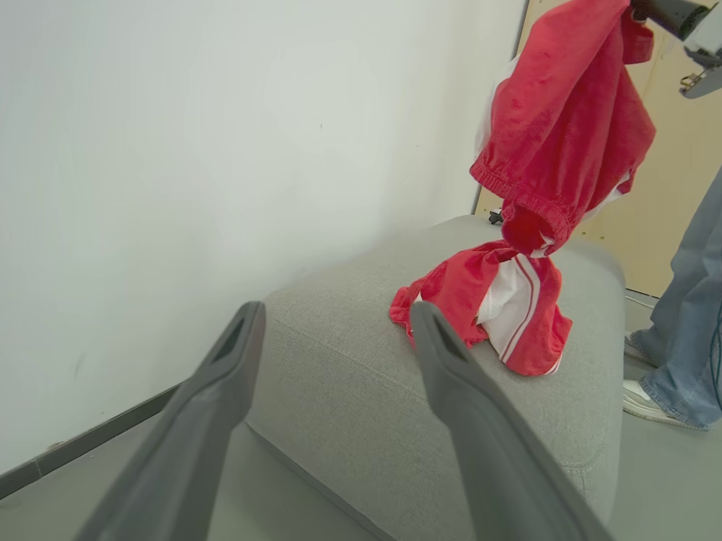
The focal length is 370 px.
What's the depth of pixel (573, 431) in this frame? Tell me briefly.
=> Pixel (573, 431) sits about 42.1 centimetres away.
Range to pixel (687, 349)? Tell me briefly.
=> The camera is 90.9 centimetres from pixel (687, 349).
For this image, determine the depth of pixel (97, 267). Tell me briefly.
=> 59.9 centimetres.
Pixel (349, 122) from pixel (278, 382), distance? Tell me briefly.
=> ~75.7 centimetres
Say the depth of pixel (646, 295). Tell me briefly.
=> 174.6 centimetres from the camera.
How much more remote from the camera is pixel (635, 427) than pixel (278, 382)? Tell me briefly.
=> Pixel (635, 427) sits 36.2 centimetres further back.
